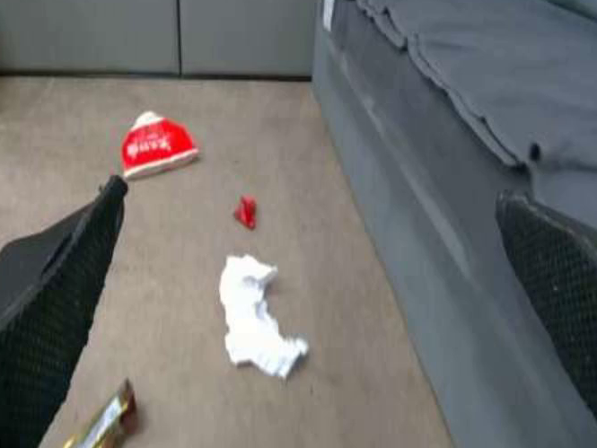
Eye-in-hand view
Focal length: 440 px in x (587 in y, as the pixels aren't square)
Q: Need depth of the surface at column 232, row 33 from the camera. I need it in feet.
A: 4.1
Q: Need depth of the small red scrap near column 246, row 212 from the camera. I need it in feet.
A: 2.7
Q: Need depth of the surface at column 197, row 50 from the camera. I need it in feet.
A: 4.2
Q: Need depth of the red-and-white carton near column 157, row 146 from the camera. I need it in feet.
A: 3.0
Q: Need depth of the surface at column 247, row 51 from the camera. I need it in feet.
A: 4.2
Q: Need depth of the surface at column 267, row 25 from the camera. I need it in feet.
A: 4.2
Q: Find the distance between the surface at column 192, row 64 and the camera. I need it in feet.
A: 4.2
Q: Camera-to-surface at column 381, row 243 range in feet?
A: 2.5
